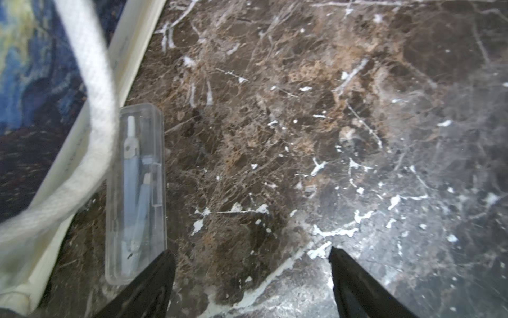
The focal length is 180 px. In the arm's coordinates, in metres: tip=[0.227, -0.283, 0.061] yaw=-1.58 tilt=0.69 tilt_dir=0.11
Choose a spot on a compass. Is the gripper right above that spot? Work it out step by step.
Compass: pixel (133, 170)
Spot straight below the gripper: (258, 238)
Error right in the picture ≈ -0.107 m
Error up in the picture ≈ 0.053 m
Picture right, in the arm's axes = (cos(yaw), sin(yaw)) = (cos(-1.58), sin(-1.58)) = (-0.009, -1.000)
Picture up, in the arm's axes = (-sin(yaw), cos(yaw)) = (1.000, -0.009)
Move = error right * picture right + error up * picture up = -0.107 * (-0.009, -1.000) + 0.053 * (1.000, -0.009) = (0.054, 0.107) m
Goal = tip + move = (0.227, -0.283) + (0.054, 0.107) = (0.281, -0.176) m
Distance to move = sqrt(0.054^2 + 0.107^2) = 0.120 m
Lined up (within 0.02 m)? 0.120 >= 0.02, so no
